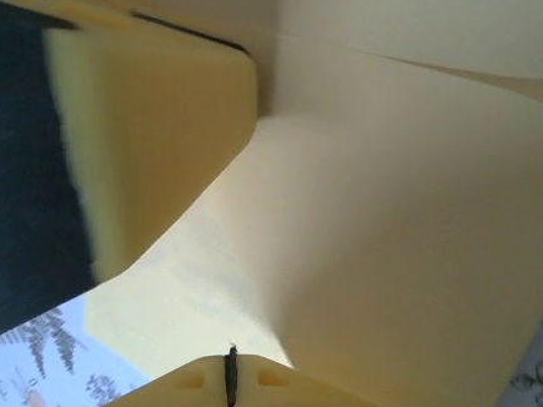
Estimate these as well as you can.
Q1. Say the depth of the spot at pixel column 107, row 140. Reply in plain English.
A1. Somewhere near 0.057 m.

Q2. Please identify which of the spot at pixel column 313, row 39 and the spot at pixel column 18, row 372 is nearest the camera. Reply in plain English.
A2. That's the spot at pixel column 313, row 39.

Q3. How far into the scene is the spot at pixel column 333, row 337, counting from the camera? Reply in plain English.
A3. Maybe 0.097 m.

Q4. Estimate the true distance between the spot at pixel column 59, row 388 and the spot at pixel column 313, row 39. Reply in plain English.
A4. The distance is about 0.146 m.

Q5. Which of the spot at pixel column 129, row 336 and the spot at pixel column 353, row 29 is the camera farther from? Reply in plain English.
A5. That would be the spot at pixel column 129, row 336.

